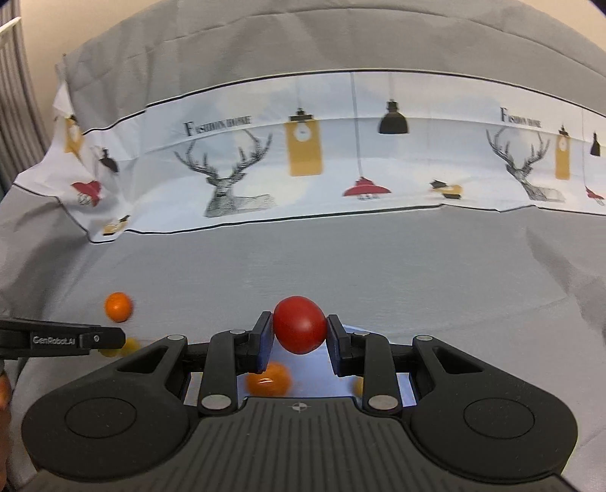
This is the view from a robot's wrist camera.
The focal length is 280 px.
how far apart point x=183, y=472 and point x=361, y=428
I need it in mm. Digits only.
36
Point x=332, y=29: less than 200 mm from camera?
no
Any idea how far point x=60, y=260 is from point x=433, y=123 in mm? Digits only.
726
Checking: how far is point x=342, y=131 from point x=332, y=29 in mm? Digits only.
202
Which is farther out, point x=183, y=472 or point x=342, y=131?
point x=342, y=131
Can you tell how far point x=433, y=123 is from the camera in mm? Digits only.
457
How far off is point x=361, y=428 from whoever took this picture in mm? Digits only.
49
